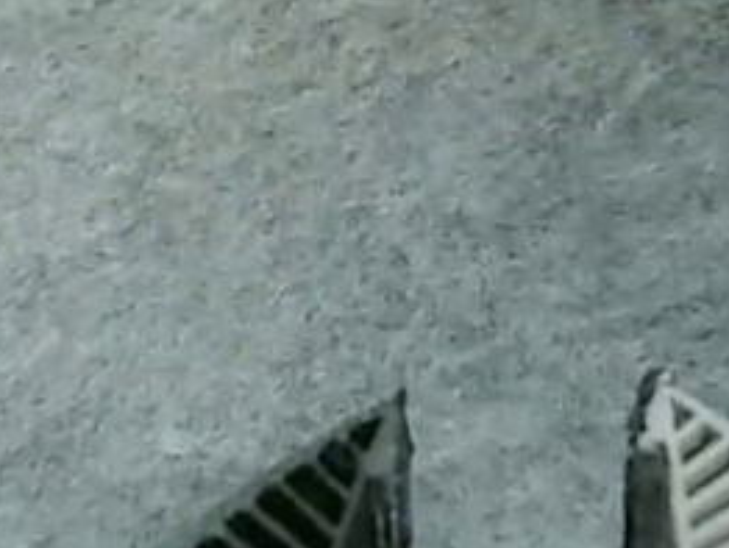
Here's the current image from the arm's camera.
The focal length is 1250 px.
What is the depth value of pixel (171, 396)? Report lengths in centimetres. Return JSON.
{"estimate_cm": 24.5}
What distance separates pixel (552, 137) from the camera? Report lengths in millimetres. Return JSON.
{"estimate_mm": 250}
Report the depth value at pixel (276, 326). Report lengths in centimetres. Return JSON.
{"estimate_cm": 24.6}
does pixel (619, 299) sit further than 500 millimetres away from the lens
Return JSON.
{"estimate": false}
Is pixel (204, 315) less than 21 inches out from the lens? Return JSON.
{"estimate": true}
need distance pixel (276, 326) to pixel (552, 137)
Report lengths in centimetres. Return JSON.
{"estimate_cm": 6.6}
